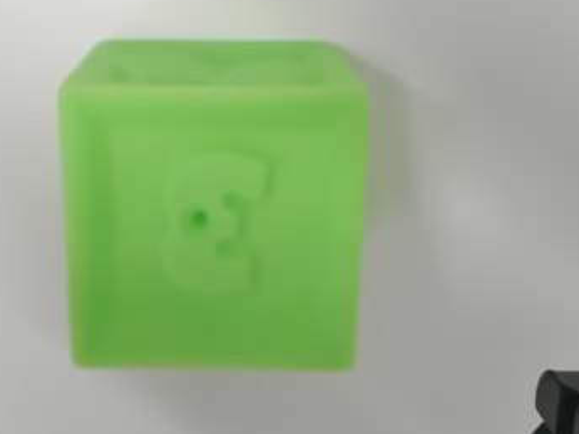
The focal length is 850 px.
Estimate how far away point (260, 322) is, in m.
0.162
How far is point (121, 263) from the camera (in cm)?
15.9
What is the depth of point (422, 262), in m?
0.212
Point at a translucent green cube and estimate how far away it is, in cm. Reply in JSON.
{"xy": [215, 155], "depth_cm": 15.3}
